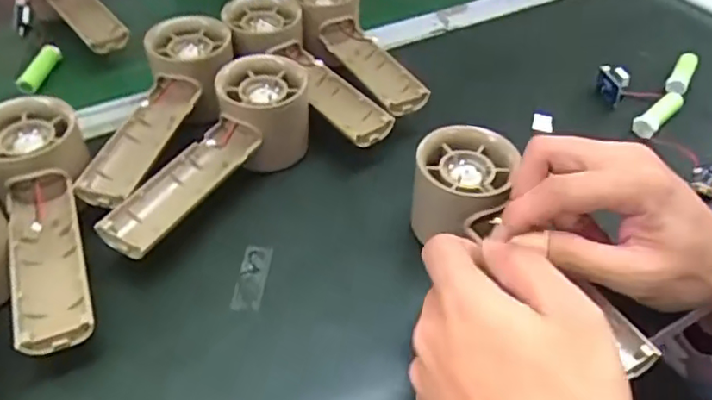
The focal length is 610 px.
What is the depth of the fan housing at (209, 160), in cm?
36.6
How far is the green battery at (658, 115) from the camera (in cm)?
44.5
